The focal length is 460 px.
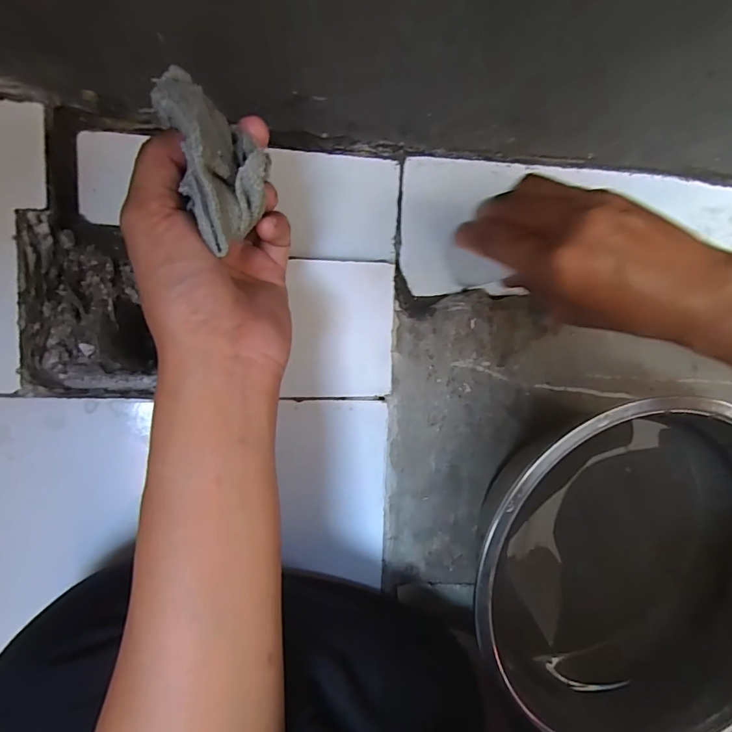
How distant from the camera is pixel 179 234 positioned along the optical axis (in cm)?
18.3

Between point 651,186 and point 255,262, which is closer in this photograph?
point 255,262

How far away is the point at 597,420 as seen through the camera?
25.7 cm

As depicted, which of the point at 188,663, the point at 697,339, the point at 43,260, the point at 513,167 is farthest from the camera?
the point at 513,167

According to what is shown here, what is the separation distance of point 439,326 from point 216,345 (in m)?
0.181

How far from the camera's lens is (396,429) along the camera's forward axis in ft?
1.071

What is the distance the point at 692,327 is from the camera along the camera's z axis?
0.747 feet

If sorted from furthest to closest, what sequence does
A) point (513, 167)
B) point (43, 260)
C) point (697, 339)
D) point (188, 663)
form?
point (513, 167), point (43, 260), point (697, 339), point (188, 663)

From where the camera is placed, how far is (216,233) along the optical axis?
0.185 meters

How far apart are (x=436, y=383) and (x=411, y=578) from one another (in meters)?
0.148

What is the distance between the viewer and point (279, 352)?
20.4 cm

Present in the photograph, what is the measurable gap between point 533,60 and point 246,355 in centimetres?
19.3

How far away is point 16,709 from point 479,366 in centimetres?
31.9

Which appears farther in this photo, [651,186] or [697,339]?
[651,186]

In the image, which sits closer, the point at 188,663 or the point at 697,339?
the point at 188,663

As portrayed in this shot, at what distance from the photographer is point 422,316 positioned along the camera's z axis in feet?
1.058

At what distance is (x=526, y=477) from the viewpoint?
10.02 inches

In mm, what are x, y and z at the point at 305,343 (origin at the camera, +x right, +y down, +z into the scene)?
(-40, -15, 303)

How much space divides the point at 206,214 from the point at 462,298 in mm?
201

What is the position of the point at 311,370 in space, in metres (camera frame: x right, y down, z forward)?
(-0.036, 0.003, 0.306)

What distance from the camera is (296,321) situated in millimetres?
299

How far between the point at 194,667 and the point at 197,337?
4.95 inches

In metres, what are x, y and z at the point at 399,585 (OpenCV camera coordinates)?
(0.025, 0.163, 0.338)
